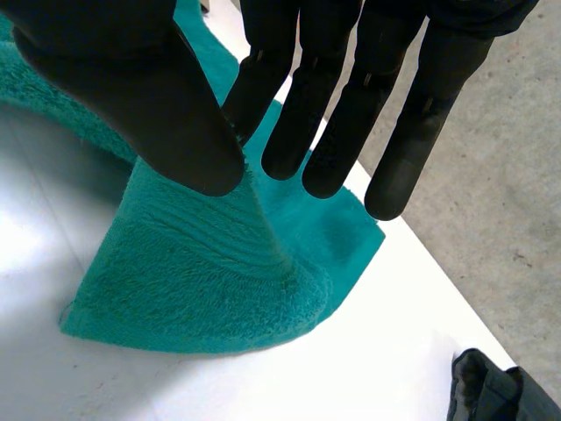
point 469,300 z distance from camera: 57.6 centimetres
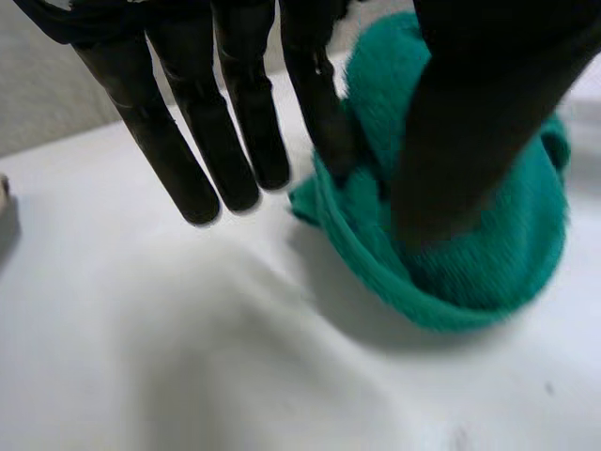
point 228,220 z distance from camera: 37.5 centimetres
